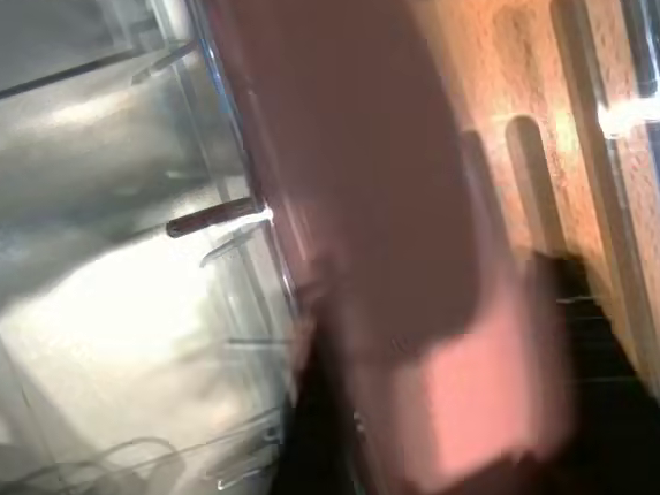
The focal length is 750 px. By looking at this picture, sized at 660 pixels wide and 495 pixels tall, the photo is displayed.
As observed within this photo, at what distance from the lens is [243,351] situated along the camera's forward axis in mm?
785

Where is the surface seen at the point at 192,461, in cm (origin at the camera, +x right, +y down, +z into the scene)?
(-14.5, 22.8, 79.2)

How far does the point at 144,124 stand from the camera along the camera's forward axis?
73.7 centimetres

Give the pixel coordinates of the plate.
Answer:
(368, 181)

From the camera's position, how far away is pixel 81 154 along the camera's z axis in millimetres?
742

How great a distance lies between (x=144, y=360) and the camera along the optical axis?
776 millimetres

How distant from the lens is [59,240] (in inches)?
29.76

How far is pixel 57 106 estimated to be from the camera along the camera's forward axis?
0.73 metres

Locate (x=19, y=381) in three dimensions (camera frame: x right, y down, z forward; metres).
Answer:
(-0.315, 0.138, 0.779)

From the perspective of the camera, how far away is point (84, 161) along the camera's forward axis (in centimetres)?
74.4

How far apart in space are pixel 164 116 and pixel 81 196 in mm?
112

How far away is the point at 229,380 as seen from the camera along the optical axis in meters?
0.78

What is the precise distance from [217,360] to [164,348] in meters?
0.06

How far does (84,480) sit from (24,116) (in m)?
0.37
